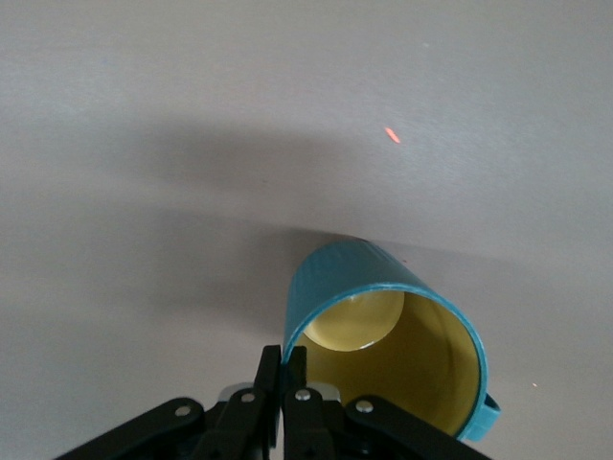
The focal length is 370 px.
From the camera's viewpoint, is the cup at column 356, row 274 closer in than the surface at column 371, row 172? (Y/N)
Y
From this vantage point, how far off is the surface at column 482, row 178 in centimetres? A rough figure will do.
22
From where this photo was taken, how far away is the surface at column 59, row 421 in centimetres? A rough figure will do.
28
